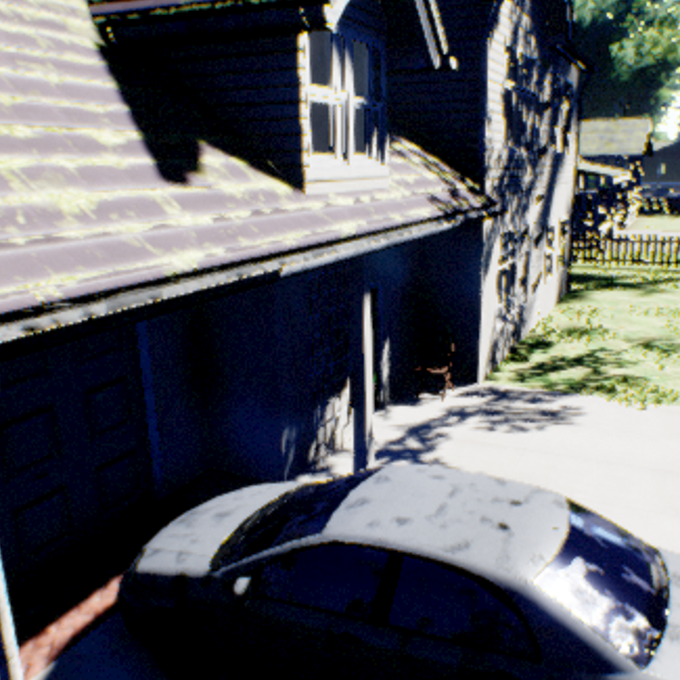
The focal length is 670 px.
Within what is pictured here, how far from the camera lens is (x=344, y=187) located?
762 cm

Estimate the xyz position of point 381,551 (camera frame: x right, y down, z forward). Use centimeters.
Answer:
(31, 149, 469)

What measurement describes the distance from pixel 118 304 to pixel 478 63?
924 cm

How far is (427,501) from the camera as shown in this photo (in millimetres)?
5126

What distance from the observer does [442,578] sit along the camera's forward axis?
4457 mm

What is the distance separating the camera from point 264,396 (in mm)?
8900

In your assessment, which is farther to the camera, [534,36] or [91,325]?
[534,36]

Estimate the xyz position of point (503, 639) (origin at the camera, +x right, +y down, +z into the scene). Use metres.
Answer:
(1.07, 1.93, 4.22)

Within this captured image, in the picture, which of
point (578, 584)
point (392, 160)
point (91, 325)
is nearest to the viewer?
point (91, 325)

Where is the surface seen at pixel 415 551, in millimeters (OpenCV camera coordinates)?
(537, 1465, 4579)

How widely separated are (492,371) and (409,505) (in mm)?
8928

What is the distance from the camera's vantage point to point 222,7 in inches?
246

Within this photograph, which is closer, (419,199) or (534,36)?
(419,199)

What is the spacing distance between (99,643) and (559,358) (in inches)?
431

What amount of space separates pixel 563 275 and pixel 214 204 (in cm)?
1708

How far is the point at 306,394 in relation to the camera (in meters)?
9.41

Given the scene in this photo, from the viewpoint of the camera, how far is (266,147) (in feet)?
22.9

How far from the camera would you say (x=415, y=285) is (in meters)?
12.7

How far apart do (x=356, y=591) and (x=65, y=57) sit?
5.09m

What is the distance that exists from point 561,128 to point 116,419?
598 inches

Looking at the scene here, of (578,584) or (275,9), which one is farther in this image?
(275,9)

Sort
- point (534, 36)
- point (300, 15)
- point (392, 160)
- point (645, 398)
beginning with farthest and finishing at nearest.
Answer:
point (534, 36), point (645, 398), point (392, 160), point (300, 15)

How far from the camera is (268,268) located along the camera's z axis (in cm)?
569
